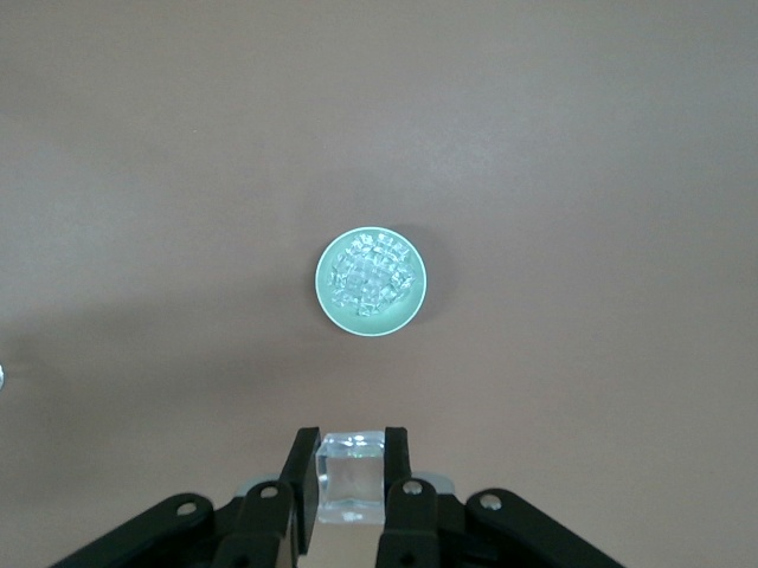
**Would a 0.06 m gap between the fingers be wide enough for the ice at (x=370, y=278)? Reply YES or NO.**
NO.

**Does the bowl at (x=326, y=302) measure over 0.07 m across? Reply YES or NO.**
YES.

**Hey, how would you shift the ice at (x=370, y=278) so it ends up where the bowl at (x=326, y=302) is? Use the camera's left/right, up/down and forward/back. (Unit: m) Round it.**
Left: 0.05 m, down: 0.03 m, back: 0.01 m.

